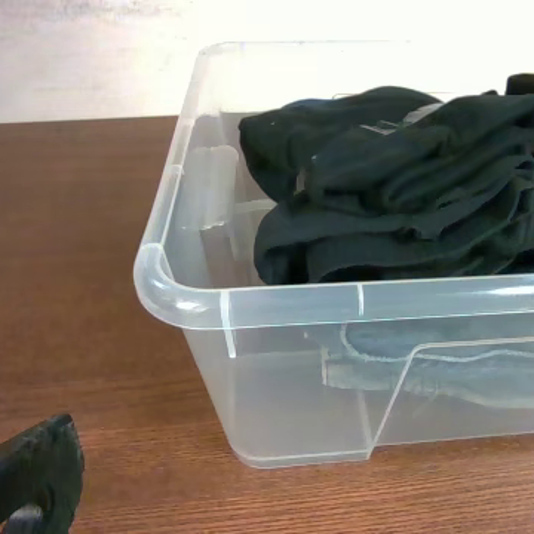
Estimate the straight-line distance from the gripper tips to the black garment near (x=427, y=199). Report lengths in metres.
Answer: 0.119
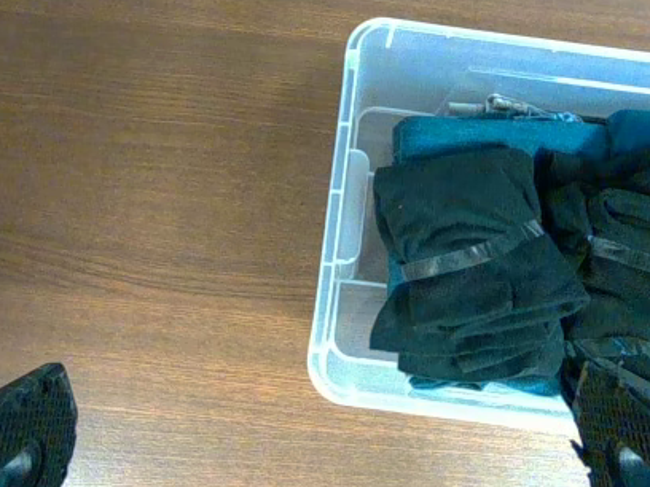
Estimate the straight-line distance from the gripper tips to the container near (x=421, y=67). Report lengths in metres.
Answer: 0.373
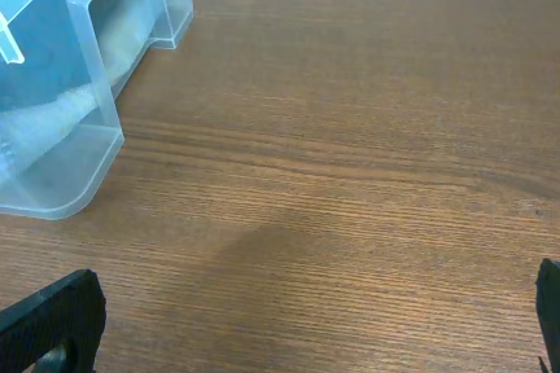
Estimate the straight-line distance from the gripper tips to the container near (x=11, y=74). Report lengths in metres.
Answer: 0.177
